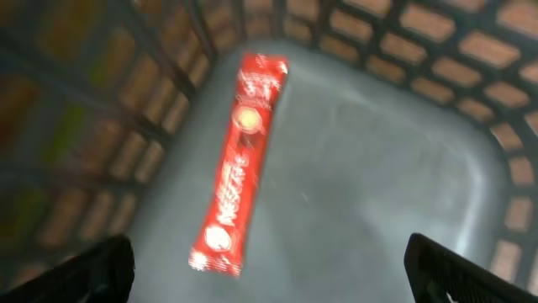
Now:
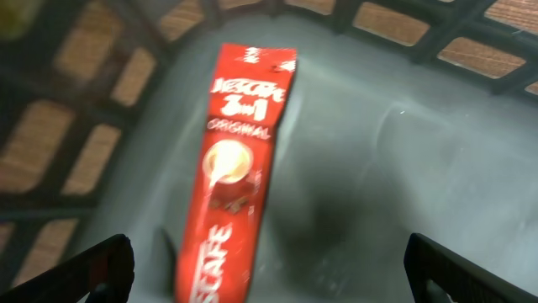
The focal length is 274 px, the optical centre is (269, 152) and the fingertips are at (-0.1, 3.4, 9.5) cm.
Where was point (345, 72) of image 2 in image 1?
[316, 75]
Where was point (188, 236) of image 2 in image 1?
[223, 160]
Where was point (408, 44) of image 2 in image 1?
[350, 59]
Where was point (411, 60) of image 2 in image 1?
[353, 68]
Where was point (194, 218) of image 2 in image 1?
[228, 148]
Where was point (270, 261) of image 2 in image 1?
[268, 180]
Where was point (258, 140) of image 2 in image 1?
[264, 108]
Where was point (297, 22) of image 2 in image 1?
[288, 45]
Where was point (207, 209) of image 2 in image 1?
[235, 146]
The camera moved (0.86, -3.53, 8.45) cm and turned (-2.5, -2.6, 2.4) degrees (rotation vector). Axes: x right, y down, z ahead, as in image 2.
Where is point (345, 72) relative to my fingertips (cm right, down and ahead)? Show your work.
Match in image 1: (316, 75)
Lens distortion: small
With the camera's turn undone = (316, 75) rotated by (2.5, 2.6, -2.4) degrees = (326, 59)
Parallax in x = 326 - 345 = -19 px
Pixels from centre = 326 - 269 = 57 px
Depth = (focal length * move right - pixels from centre * move ahead) / parallax = (274 * 0.86 - 57 * 8.45) / (-19) = (235.64 - 481.65) / (-19) = -246.01 / (-19) = 12.9 cm
Right of the camera = (x - centre x) * depth / focal length = (345 - 269) * 12.9 / 274 = 3.6 cm
Down from the camera = (y - centre y) * depth / focal length = (72 - 152) * 12.9 / 274 = -3.8 cm
Offset = (right, down, depth) - fingertips = (3.6, -3.8, 12.9) - (-0.1, 3.4, 9.5) = (3.7, -7.2, 3.4) cm
If I closed now, would that point be between the fingertips? no
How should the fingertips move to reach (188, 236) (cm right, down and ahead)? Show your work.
Match in image 1: (223, 160)
Lens distortion: small
With the camera's turn undone = (223, 160) rotated by (2.5, 2.6, -2.4) degrees = (236, 150)
Parallax in y = 150 - 236 = -86 px
Pixels from centre = 150 - 152 = -2 px
Depth = (focal length * move down - pixels from centre * move ahead) / parallax = (274 * (-3.53) - (-2) * 8.45) / (-86) = (-967.22 - (-16.9)) / (-86) = -950.32 / (-86) = 11.1 cm
Right of the camera = (x - centre x) * depth / focal length = (188 - 269) * 11.1 / 274 = -3.3 cm
Down from the camera = (y - centre y) * depth / focal length = (236 - 152) * 11.1 / 274 = 3.4 cm
Offset = (right, down, depth) - fingertips = (-3.3, 3.4, 11.1) - (-0.1, 3.4, 9.5) = (-3.2, 0.0, 1.6) cm
If I closed now, would that point be between the fingertips? maybe
